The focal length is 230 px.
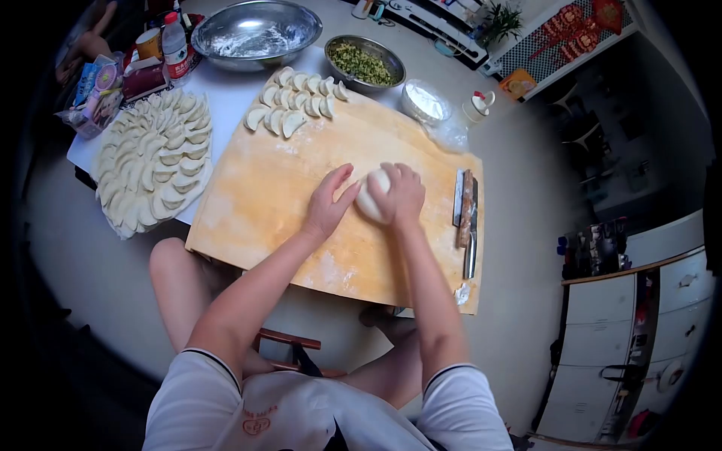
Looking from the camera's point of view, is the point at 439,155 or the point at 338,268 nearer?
the point at 338,268

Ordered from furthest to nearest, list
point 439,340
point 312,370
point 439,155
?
point 439,155 → point 312,370 → point 439,340

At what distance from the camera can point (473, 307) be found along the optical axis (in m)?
0.538

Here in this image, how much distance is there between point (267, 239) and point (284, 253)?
0.232ft

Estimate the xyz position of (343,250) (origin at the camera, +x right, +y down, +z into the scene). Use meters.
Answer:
(-0.051, 0.061, 0.440)

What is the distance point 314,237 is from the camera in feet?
1.232

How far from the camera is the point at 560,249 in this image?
71.70 inches

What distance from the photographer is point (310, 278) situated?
39.8cm

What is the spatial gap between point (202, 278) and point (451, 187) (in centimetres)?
63.9

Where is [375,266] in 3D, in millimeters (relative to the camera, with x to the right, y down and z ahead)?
(9, 95, 454)

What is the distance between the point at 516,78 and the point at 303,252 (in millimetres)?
2966

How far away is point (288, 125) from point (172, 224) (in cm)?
38.4

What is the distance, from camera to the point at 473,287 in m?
0.549

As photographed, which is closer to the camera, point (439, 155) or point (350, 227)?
point (350, 227)

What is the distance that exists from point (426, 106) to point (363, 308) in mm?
784

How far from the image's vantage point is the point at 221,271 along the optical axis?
1.585 feet

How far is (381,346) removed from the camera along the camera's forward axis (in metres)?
0.597

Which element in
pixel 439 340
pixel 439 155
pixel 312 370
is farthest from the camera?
pixel 439 155

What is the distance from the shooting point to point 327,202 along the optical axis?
1.219 ft

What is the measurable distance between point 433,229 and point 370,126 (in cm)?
29.8

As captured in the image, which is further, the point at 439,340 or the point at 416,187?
the point at 416,187

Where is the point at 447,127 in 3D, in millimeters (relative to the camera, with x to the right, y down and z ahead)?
(236, -278, 637)

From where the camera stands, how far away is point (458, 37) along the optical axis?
1.553 m
